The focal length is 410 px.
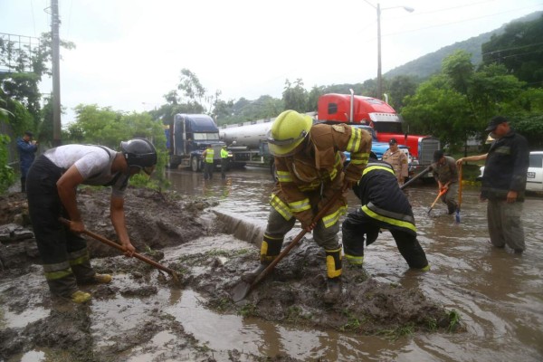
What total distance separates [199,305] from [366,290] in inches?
58.1

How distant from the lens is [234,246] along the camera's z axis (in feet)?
19.2

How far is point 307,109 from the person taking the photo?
3588 cm

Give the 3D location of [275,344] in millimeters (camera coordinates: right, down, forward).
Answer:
(29, 1181, 2977)

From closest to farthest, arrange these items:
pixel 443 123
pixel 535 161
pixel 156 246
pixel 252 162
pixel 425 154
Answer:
pixel 156 246, pixel 535 161, pixel 425 154, pixel 443 123, pixel 252 162

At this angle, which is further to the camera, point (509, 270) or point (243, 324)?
point (509, 270)

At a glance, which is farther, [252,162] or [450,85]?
[252,162]

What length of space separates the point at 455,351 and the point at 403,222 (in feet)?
5.18

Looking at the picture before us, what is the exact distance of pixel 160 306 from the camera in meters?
3.68

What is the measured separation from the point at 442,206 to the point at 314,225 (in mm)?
7120

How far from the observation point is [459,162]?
6312 millimetres

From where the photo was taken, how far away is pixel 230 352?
2.83m

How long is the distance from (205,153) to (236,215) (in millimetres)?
10656

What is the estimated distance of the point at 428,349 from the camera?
110 inches

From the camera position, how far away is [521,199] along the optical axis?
4977 mm

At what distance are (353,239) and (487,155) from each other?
2471mm

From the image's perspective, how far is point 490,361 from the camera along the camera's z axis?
261 centimetres

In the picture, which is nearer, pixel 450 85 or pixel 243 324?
pixel 243 324

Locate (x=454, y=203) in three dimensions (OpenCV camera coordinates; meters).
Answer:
(3.65, 0.44, 8.21)

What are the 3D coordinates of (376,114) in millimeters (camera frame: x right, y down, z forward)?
(3813, -2427, 15023)

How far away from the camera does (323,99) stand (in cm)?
1655

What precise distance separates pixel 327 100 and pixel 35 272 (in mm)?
13356

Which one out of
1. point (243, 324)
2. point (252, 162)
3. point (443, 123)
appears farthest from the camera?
point (252, 162)
